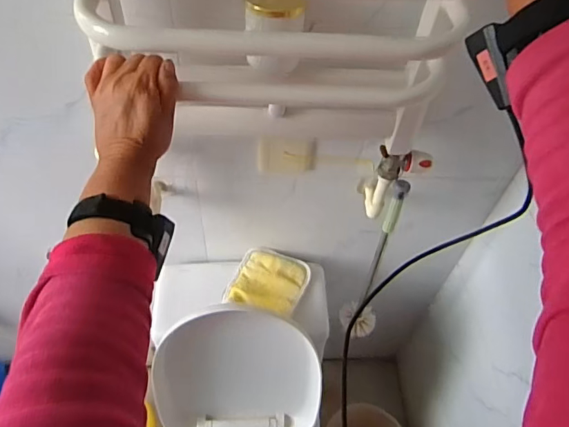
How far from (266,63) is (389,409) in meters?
1.307

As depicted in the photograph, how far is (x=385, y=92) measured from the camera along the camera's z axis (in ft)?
1.960

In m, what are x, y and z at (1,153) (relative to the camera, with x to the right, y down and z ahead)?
(-0.466, -0.098, 0.757)

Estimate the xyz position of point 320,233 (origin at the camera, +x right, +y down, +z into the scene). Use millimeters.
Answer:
(83, 47, 1052)

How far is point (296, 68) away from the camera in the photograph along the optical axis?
0.591 meters

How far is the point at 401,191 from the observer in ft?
2.451

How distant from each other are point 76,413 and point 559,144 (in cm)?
35.6

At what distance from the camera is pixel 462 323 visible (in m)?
1.067

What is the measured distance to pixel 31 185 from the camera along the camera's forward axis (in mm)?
815

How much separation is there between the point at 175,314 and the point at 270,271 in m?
0.227

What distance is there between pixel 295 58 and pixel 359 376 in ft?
4.157

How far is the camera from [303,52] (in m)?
0.565

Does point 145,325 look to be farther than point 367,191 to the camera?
No

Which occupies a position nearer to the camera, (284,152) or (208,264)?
(284,152)

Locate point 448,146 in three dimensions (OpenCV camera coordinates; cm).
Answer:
(31.1, -12.6, 87.4)

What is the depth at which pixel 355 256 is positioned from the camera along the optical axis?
104.7 centimetres

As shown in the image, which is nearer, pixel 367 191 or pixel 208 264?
pixel 367 191

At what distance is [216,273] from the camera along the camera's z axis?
3.394 feet

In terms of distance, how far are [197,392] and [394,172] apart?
63.6cm

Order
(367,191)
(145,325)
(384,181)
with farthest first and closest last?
1. (367,191)
2. (384,181)
3. (145,325)

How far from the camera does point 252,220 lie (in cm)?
103.1

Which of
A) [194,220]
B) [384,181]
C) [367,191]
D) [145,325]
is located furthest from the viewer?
[194,220]
